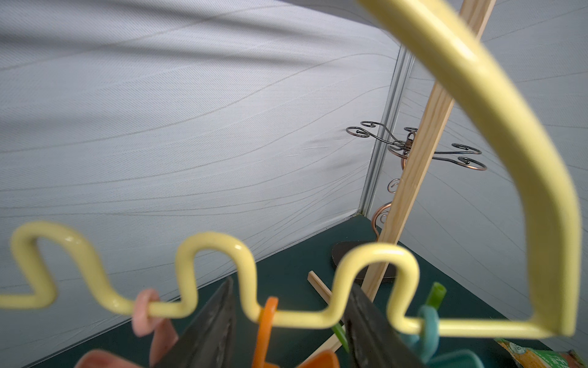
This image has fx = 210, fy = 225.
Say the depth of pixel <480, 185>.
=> It's about 0.50 meters away.
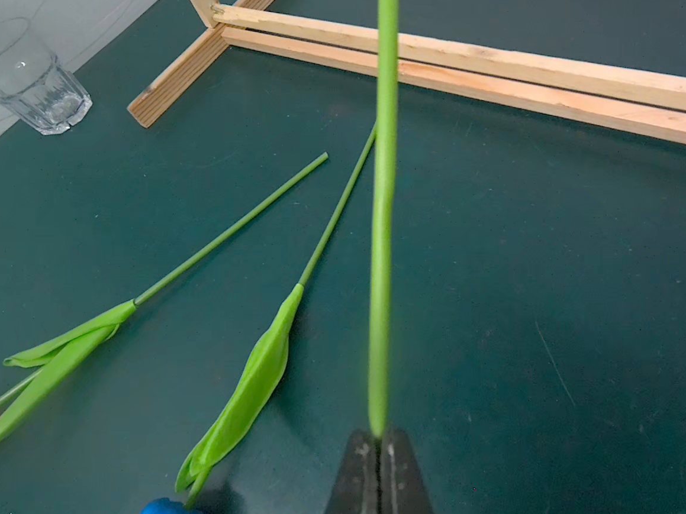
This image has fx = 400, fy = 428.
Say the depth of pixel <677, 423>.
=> It's about 0.18 meters away.
